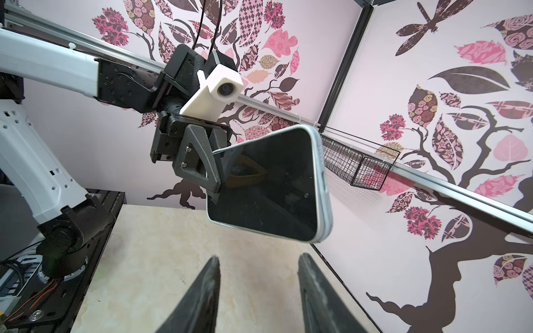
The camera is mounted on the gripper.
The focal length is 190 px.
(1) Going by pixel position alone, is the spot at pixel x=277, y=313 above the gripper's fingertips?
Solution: no
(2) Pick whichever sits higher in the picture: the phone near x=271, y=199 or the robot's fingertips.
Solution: the phone near x=271, y=199
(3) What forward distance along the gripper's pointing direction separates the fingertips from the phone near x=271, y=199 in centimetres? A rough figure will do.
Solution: 5
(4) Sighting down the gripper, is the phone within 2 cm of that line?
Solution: yes
